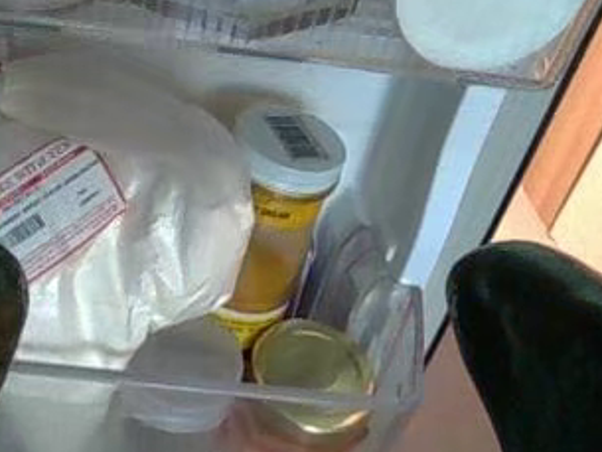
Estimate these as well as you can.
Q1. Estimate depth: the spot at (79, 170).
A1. About 27.7cm.

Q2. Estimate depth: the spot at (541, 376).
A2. About 8.7cm.

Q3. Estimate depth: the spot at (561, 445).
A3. About 8.4cm.

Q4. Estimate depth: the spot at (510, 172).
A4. About 35.8cm.

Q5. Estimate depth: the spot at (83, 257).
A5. About 28.2cm.

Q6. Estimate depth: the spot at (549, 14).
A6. About 20.5cm.

